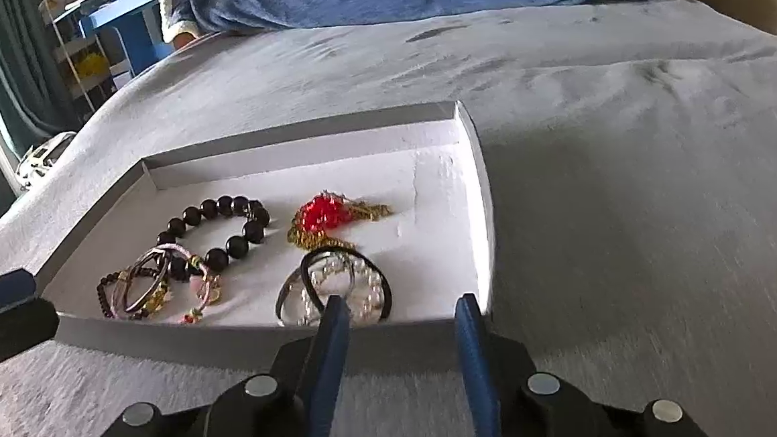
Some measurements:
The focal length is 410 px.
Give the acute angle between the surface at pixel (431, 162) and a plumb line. 88 deg
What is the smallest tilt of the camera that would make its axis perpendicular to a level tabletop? 53 deg
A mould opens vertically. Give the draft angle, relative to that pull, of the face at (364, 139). 10 deg
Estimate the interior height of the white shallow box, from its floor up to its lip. 3.3 cm
